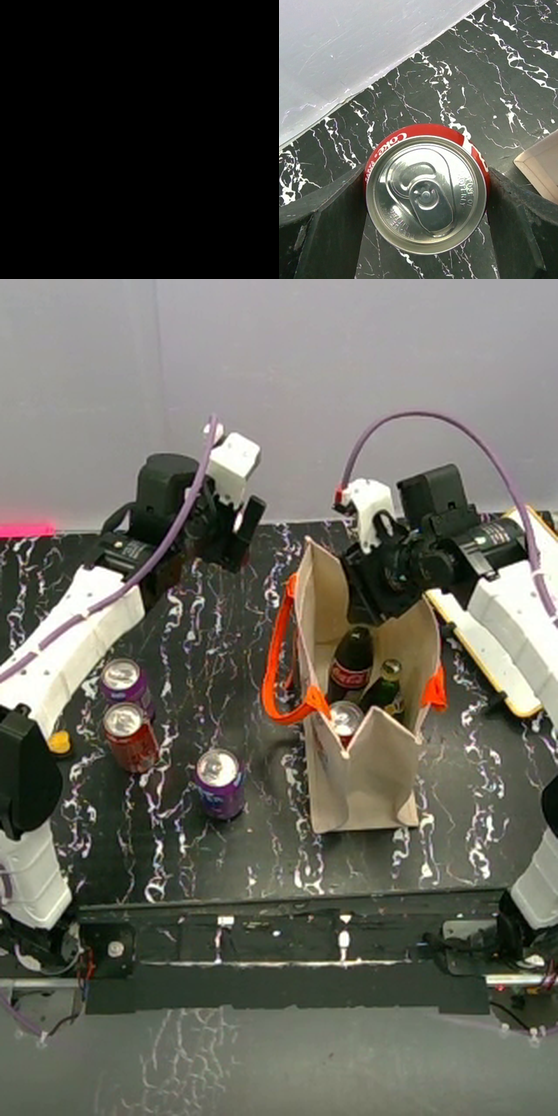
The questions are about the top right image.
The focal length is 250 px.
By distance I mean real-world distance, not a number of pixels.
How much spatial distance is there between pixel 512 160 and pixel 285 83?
0.382m

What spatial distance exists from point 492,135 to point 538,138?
0.070 meters

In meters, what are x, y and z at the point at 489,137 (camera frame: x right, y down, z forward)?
(0.116, -0.004, 0.401)

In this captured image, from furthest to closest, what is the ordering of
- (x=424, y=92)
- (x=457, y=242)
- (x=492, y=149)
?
(x=424, y=92), (x=492, y=149), (x=457, y=242)

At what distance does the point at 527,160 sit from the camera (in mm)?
363

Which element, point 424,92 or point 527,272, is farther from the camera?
point 424,92

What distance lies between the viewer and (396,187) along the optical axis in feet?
0.365

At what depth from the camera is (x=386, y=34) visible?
1.391ft

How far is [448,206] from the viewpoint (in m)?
0.108

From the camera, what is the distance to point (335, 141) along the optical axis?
468mm

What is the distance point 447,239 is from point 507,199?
0.116 ft

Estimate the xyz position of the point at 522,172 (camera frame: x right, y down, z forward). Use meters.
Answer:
(0.160, 0.050, 0.372)

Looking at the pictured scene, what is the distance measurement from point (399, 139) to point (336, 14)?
319 millimetres

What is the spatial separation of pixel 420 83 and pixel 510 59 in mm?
164

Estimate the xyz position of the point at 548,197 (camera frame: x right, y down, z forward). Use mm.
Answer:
(192, 86, 354)

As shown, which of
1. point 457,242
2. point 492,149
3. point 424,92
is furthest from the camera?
point 424,92

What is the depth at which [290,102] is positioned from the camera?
0.441 m

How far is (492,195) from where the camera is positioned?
3.73 inches

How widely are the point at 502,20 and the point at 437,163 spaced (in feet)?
1.444

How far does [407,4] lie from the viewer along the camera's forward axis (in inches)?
15.64

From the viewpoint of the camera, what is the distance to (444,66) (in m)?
0.455

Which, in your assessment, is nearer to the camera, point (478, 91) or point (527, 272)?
point (527, 272)

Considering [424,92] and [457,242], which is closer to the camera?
[457,242]
